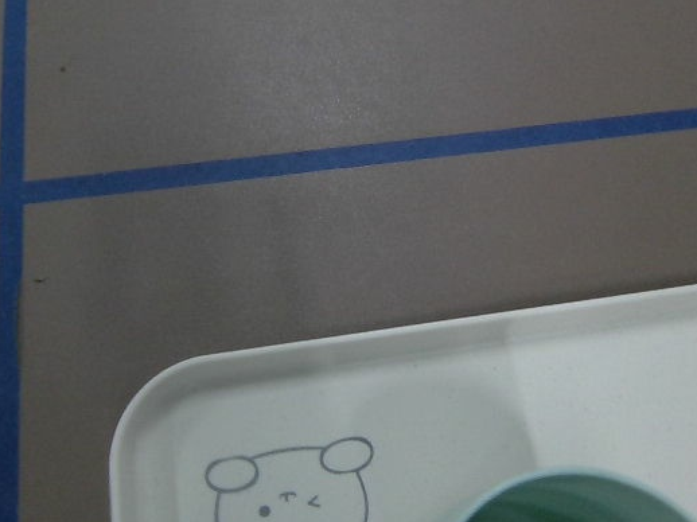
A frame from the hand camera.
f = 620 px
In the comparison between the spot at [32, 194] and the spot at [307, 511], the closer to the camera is the spot at [307, 511].
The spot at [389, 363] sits 23.5 cm from the camera.
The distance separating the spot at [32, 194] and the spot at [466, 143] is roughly 18.2 cm.
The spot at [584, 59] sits 28.6 cm from the camera.
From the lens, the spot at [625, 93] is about 28.1 cm away.
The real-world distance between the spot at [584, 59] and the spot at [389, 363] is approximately 16.9 cm.
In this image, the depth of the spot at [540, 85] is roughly 28.1 cm.
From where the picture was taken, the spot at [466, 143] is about 27.0 cm away.
